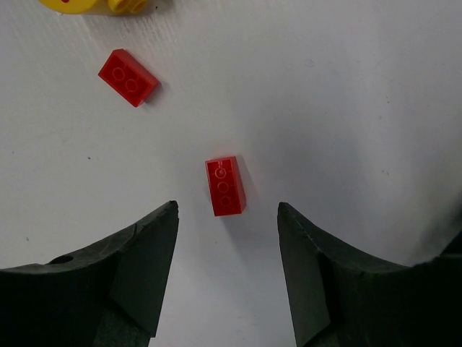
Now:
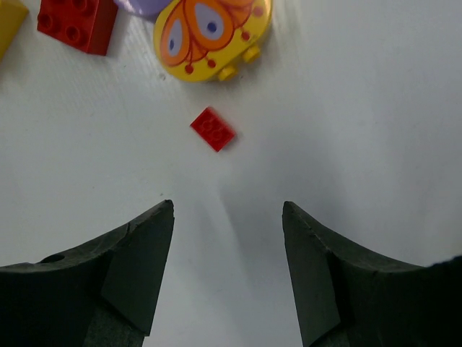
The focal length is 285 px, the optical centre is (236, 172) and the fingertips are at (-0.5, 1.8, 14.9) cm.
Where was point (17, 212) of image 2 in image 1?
out of view
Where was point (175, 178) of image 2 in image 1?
[100, 139]
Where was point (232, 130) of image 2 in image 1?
[153, 79]
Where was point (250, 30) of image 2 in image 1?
out of view
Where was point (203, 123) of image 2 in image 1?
[113, 71]
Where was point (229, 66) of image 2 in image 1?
out of view
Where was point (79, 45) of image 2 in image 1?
out of view
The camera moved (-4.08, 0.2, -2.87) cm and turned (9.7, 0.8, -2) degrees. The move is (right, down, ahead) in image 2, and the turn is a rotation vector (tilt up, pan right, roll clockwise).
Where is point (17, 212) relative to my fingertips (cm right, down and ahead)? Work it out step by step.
In image 1: out of view, so can't triangulate
Estimated depth ≈ 22.2 cm
Right of the camera ≈ -17.4 cm
Down from the camera ≈ 3.2 cm
From the fingertips = (right, down, depth) − fingertips = (-17.4, 3.2, 22.2) − (-0.5, 1.8, 14.9) = (-16.9, 1.4, 7.3) cm
Would closing now pinch that exact spot? no
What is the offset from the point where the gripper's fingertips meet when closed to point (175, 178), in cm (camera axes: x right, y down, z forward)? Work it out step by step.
In image 1: (100, 139)
Lens distortion: small
Without the rotation = (100, 139) rotated by (-9.7, -0.8, 2) degrees = (96, 183)
Parallax in x = 96 − 175 = -79 px
Pixels from centre = 96 − 236 = -140 px
Depth = (focal length × move right − pixels from centre × move ahead) ÷ parallax = (285 × (-4.08) − (-140) × (-2.87)) ÷ (-79) = (-1162.8 − 401.8) ÷ (-79) = -1564.6 ÷ (-79) = 19.8 cm
Right of the camera = (x − centre x) × depth ÷ focal length = (175 − 236) × 19.8 ÷ 285 = -4.2 cm
Down from the camera = (y − centre y) × depth ÷ focal length = (178 − 172) × 19.8 ÷ 285 = 0.4 cm
From the fingertips = (right, down, depth) − fingertips = (-4.2, 0.4, 19.8) − (-0.5, 1.8, 14.9) = (-3.7, -1.4, 4.9) cm
Would closing now pinch that exact spot? no
